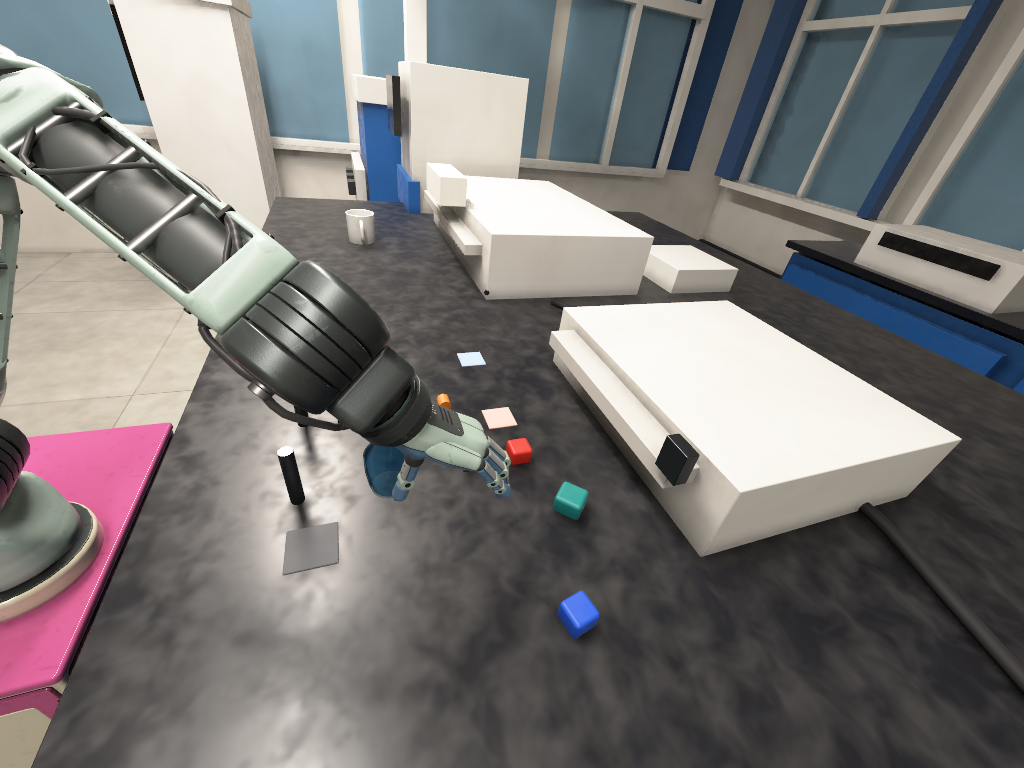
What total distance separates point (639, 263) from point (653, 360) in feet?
2.127

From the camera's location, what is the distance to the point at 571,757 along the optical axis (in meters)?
0.377

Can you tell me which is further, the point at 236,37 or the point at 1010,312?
the point at 236,37

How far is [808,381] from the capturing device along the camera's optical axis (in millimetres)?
728

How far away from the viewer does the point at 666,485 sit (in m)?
0.546

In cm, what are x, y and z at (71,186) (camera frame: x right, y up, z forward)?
(-30.9, 13.9, 29.5)

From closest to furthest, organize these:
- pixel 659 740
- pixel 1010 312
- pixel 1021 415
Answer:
pixel 659 740
pixel 1021 415
pixel 1010 312

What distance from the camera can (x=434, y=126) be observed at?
5.506 feet

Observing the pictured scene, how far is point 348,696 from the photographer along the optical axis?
0.395 meters

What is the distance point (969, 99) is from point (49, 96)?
430.4 centimetres

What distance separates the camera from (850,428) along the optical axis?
24.59 inches

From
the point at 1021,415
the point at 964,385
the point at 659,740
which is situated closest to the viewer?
the point at 659,740

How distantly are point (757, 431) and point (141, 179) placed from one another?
70.5 cm

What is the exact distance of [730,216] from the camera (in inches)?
173.63

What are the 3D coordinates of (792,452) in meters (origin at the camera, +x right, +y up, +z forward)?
(0.375, -0.091, 0.562)

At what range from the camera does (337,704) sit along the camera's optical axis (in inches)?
15.34

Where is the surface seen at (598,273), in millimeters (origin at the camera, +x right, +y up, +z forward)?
(255, 326, 1243)

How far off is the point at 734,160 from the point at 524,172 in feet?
6.562

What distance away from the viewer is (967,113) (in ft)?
8.788

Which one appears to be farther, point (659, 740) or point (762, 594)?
point (762, 594)

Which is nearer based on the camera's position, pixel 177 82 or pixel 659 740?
pixel 659 740

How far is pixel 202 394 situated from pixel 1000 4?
167.13 inches

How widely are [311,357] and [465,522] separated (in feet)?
1.227
